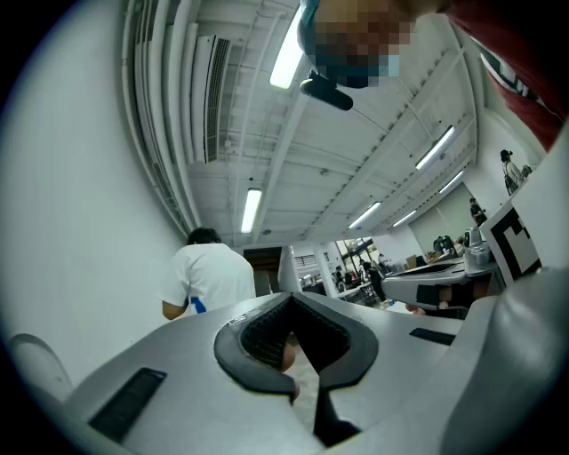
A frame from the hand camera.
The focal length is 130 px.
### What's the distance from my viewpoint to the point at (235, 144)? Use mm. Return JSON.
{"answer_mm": 1496}

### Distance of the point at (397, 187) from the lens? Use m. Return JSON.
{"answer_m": 3.128}

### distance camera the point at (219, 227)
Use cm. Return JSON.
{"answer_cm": 292.2}

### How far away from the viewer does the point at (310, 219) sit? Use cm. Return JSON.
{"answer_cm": 364.3}

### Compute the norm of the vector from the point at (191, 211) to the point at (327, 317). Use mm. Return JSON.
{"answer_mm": 2280}

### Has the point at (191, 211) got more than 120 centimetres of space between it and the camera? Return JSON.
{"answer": true}

